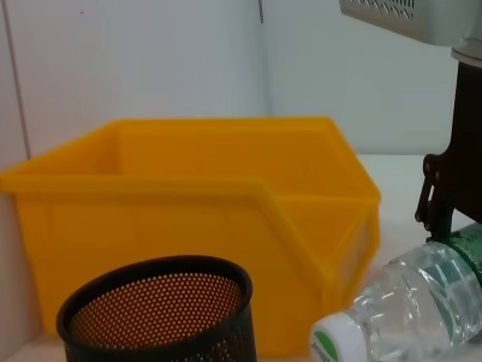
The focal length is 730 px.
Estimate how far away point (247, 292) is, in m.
0.316
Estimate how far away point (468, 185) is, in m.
0.444
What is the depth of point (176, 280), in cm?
36.1
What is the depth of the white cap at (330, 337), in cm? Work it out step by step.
True span ≈ 2.9 cm
Edge pixels: (310, 337), (364, 337)
Span in pixels = 364 - 310 = 54 px
Distance = focal length * true span / span in pixels = 730 * 2.9 / 54 = 39.2 cm
